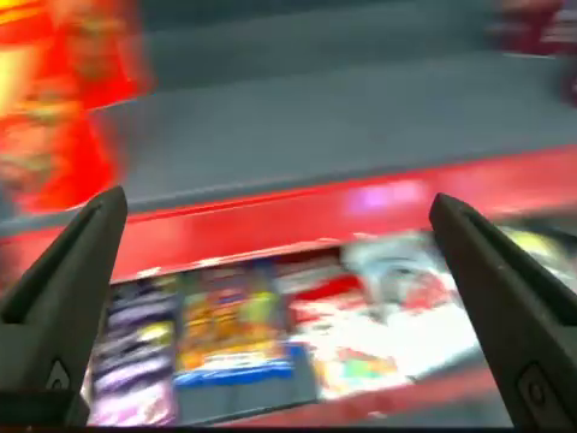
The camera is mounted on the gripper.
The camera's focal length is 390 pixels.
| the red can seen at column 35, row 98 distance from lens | 182 millimeters |
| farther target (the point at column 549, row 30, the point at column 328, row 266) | The point at column 328, row 266 |
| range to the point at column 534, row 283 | 97 millimeters |
